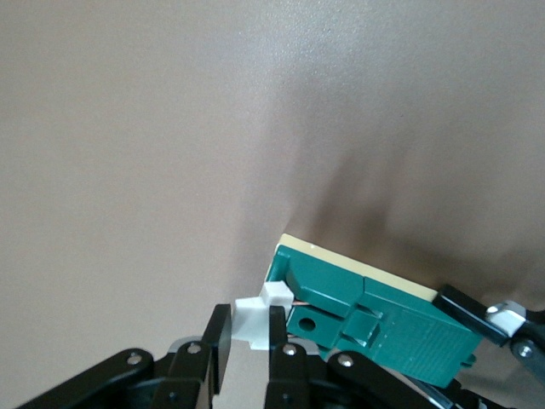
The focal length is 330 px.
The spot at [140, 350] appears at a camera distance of 0.12 metres.
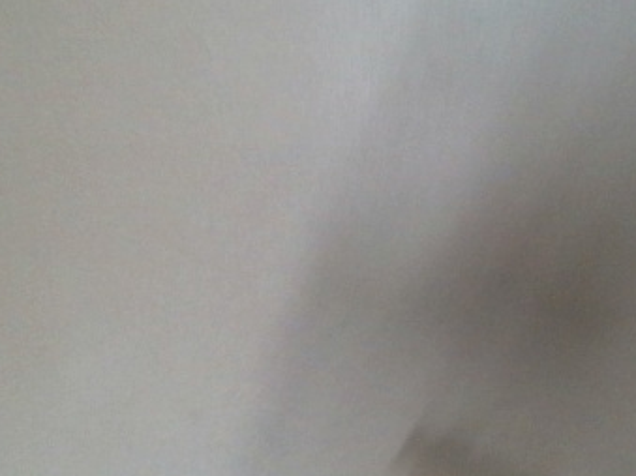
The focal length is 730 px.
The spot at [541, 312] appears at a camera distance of 0.29 metres.
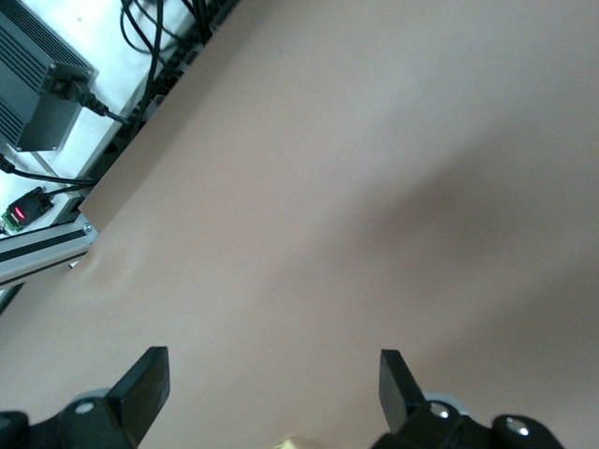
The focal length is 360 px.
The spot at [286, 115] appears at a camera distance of 0.36 metres.
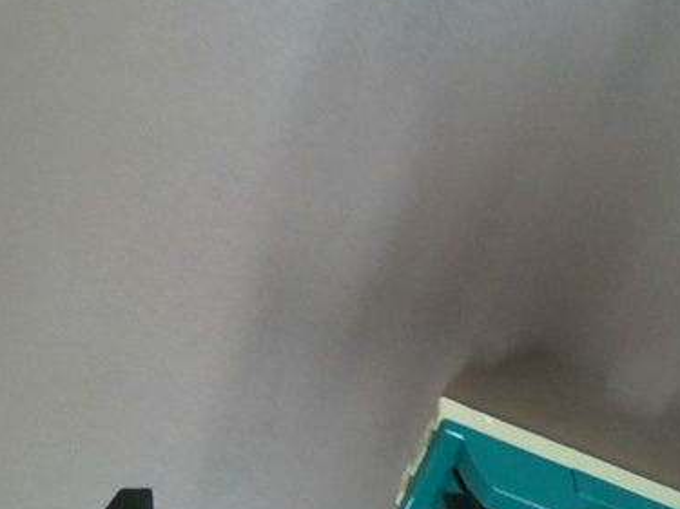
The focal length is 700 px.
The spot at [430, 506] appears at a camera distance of 0.25 metres.
